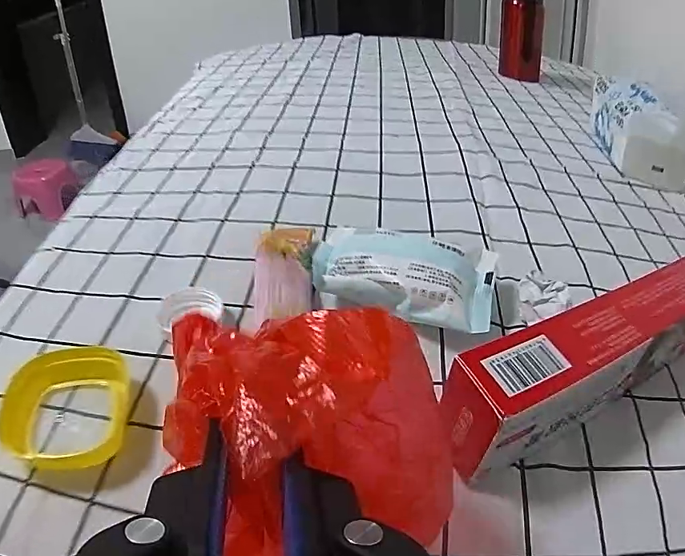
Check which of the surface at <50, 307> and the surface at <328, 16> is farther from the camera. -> The surface at <328, 16>.
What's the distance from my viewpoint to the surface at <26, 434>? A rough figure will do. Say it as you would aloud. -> Twenty centimetres.
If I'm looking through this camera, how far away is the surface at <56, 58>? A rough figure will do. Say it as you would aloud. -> Two hundred sixty-nine centimetres.
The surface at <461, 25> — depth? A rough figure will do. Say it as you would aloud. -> Three hundred three centimetres.
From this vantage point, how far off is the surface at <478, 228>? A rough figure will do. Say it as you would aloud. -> Thirty-six centimetres.
